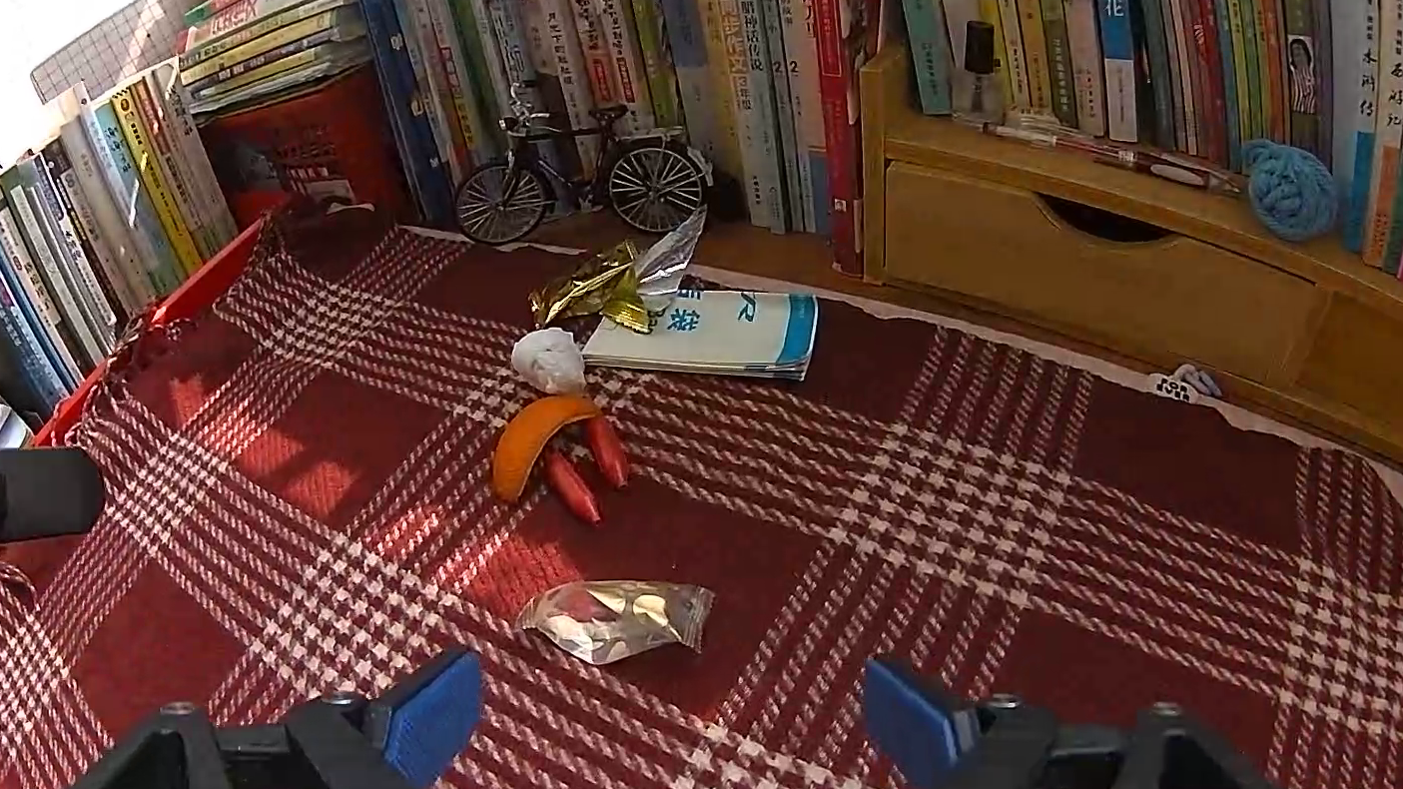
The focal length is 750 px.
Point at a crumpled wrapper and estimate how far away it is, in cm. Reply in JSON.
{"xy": [615, 619], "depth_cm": 27.1}
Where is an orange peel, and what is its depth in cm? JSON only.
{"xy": [535, 440], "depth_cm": 33.4}
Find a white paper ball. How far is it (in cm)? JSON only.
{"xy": [549, 361], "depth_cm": 34.5}
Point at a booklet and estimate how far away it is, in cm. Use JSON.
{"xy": [717, 334], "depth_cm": 38.9}
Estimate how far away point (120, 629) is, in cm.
32.3
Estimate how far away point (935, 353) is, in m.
0.35
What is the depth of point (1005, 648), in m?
0.25
